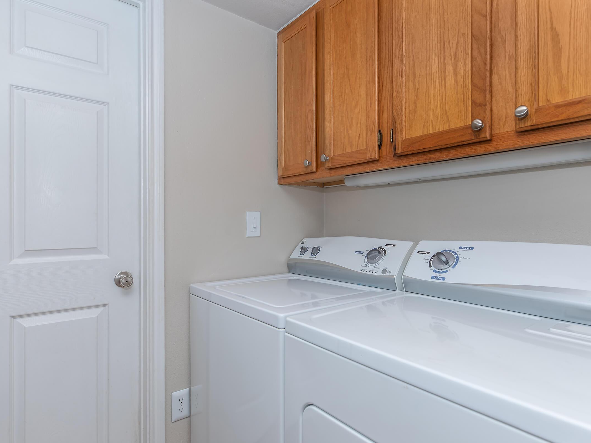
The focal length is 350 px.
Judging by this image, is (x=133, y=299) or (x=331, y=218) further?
(x=331, y=218)

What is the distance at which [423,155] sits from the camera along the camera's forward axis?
116 cm

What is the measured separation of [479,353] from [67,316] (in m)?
1.43

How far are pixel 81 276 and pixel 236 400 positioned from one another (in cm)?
78

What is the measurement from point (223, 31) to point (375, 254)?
128 cm

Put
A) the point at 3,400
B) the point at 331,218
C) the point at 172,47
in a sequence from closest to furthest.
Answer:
the point at 3,400, the point at 172,47, the point at 331,218

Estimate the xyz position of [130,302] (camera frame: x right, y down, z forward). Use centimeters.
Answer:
(-70, 34, 150)

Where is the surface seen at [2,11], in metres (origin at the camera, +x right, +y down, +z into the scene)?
(-1.04, -0.75, 1.27)

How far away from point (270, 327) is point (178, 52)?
1273mm

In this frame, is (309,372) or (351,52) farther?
(351,52)

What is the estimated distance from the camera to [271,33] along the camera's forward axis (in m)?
1.83

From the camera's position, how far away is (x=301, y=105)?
65.4 inches

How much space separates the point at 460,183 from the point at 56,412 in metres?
1.80

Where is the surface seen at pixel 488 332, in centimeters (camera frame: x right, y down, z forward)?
(47, 27, 82)

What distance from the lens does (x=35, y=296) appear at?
1.31 metres

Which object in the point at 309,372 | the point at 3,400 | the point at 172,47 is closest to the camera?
the point at 309,372

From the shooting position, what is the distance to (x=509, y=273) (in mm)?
1024

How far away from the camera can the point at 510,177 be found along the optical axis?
124cm

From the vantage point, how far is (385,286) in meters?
1.34

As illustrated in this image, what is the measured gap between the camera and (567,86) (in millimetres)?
822

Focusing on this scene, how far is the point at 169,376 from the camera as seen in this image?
151 centimetres

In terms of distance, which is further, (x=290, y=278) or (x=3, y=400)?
(x=290, y=278)

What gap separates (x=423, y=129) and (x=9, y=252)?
1509 millimetres
